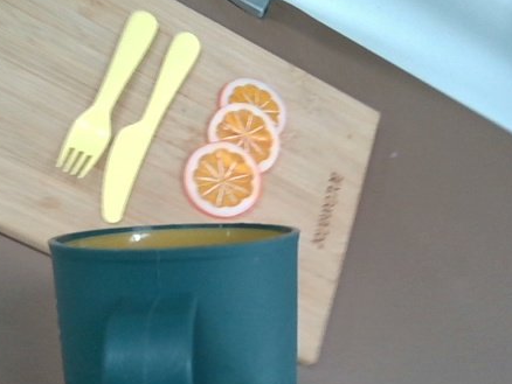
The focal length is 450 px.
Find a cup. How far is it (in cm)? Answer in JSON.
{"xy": [185, 321], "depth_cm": 10.5}
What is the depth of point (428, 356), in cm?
36.6
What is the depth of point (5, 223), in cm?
28.2
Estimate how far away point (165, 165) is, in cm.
32.6
